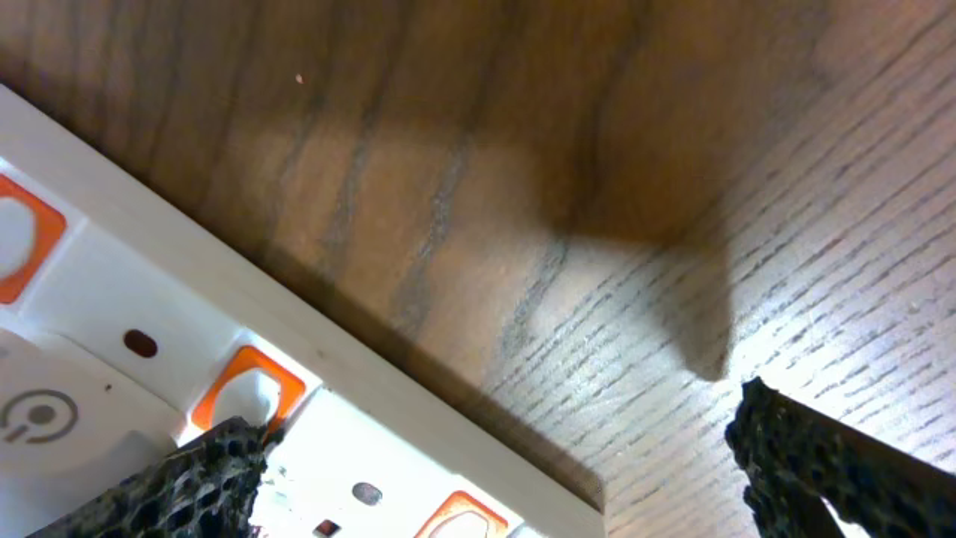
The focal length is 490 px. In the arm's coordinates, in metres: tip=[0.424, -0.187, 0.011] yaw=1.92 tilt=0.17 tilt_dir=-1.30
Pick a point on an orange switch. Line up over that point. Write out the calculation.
Orange switch: at (48, 230)
Where the gripper would land: (487, 384)
Error right in the image ≈ -0.079 m
Error up in the image ≈ 0.040 m
Image right, in the arm's axes = (cos(yaw), sin(yaw)) = (cos(1.92), sin(1.92)) = (-0.342, 0.940)
Image up, in the arm's axes = (-sin(yaw), cos(yaw)) = (-0.940, -0.342)
Move = error right × image right + error up × image up = -0.079 × (-0.342, 0.940) + 0.040 × (-0.940, -0.342) = (-0.011, -0.088) m
New position = tip + move = (0.424, -0.187) + (-0.011, -0.088) = (0.413, -0.275) m
Length of the move = √((-0.011)² + (-0.088)²) = 0.089 m
Lined up to begin with (within 0.02 m)? 0.089 ≥ 0.02, so no
